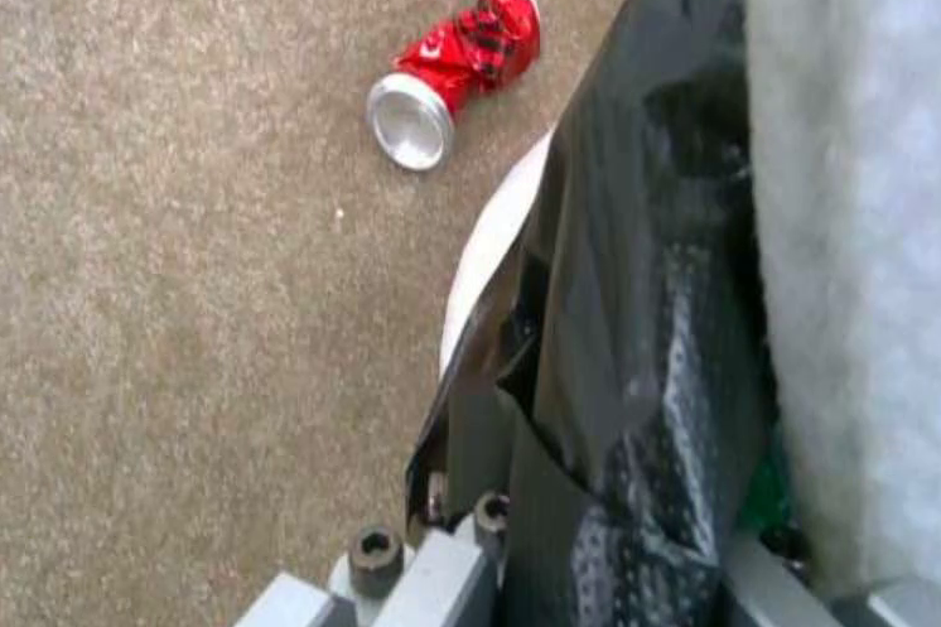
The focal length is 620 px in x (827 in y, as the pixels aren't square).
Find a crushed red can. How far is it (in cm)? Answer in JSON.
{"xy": [454, 70], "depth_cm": 38.3}
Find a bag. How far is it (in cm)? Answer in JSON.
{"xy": [630, 415], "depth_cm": 7.2}
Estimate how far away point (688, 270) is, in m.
0.072
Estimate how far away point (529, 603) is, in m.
0.081
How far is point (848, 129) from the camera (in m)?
0.063
